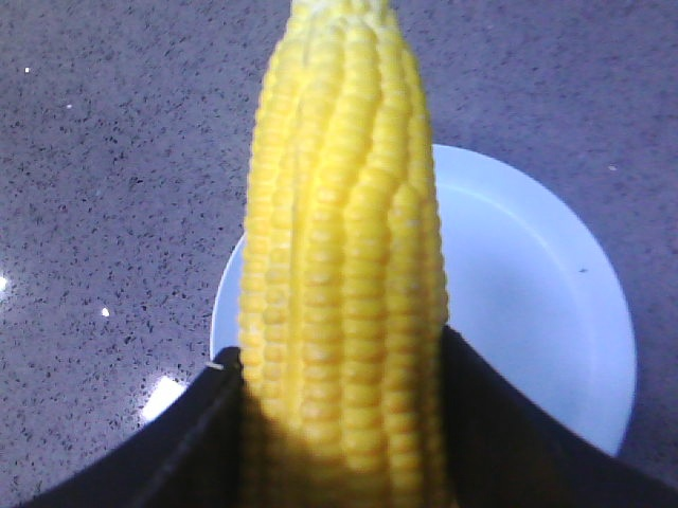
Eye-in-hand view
Query: depth check: point <132, 123> vs point <384, 488>, which is farther
Result: Point <132, 123>.
Query: I want to know how far point <132, 425> is from point <93, 158>. Answer in centimetres.
Result: 15.7 centimeters.
Query: What's the range from the camera to point <93, 158>, in centimetres?
Result: 31.4 centimeters.
Query: Which has the larger depth value, point <17, 55> or point <392, 211>?
Result: Point <17, 55>.
Query: Distance of point <132, 425> from the lens, in centimetres?
Result: 26.0 centimeters.
Query: What's the depth of point <659, 404> in this frame, in centimetres?
Result: 23.4 centimeters.
